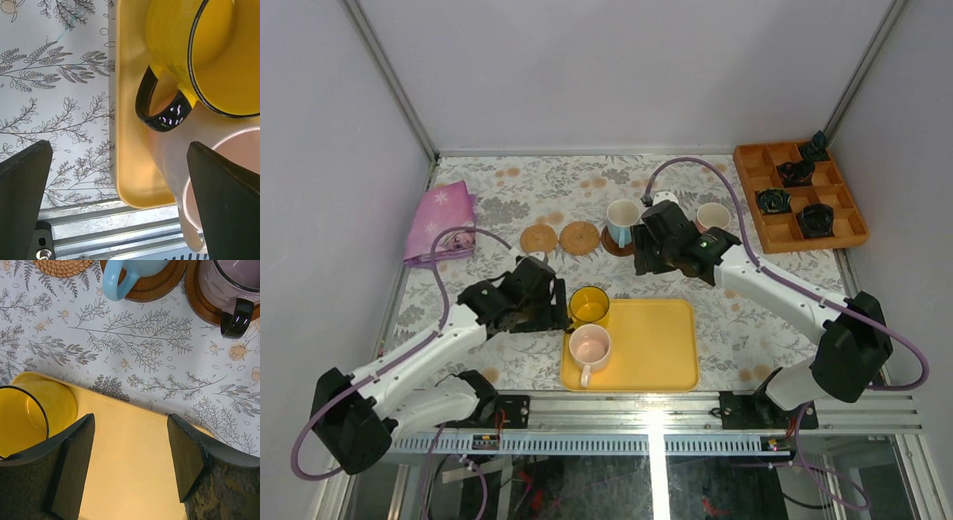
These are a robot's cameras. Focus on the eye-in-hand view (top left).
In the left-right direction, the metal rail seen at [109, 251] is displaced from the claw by 1.4 centimetres left.
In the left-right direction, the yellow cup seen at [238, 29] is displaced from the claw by 9.3 centimetres right.
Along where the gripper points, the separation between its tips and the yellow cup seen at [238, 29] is 10.8 centimetres.
